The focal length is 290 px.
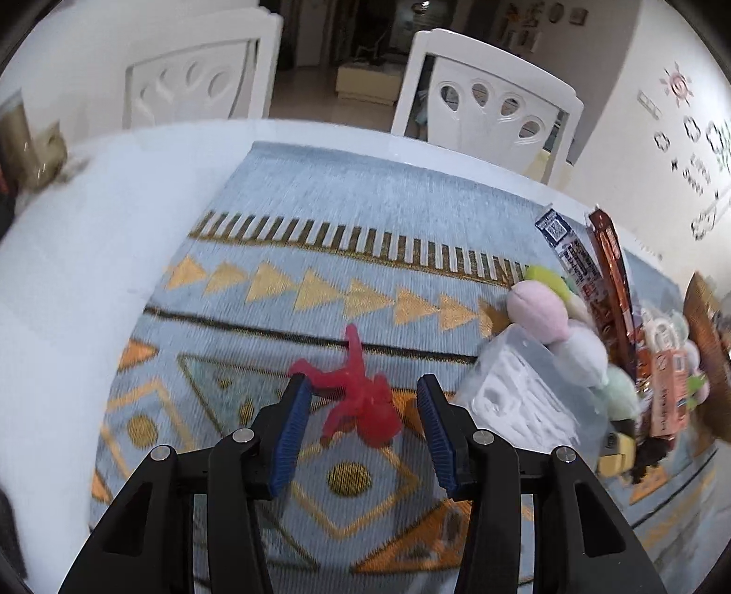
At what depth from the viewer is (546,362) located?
0.126m

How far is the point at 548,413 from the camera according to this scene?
117 millimetres

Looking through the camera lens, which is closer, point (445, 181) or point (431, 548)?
point (431, 548)

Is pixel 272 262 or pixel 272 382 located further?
pixel 272 262

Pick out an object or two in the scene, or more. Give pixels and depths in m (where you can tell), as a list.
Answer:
- patterned blue mat (318,221): 0.189 m
- white table (84,258)
- clear plastic pack (520,399)

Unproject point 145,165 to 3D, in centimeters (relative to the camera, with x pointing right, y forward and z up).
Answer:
(-23.1, 21.5, 14.2)

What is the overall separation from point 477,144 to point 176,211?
0.527 metres

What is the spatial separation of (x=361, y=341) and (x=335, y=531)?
9.1cm

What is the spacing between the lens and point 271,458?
68 mm

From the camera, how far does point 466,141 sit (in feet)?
1.580

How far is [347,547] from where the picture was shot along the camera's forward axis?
0.084 m

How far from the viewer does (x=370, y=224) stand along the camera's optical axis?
19.5 cm

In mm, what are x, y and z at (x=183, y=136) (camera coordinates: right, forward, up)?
(-219, 258, 198)

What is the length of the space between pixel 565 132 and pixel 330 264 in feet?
1.968

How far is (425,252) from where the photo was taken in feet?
0.616

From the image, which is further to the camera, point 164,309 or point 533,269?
point 533,269

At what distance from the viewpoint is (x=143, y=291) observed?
136 mm

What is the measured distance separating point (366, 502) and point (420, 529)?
0.091ft
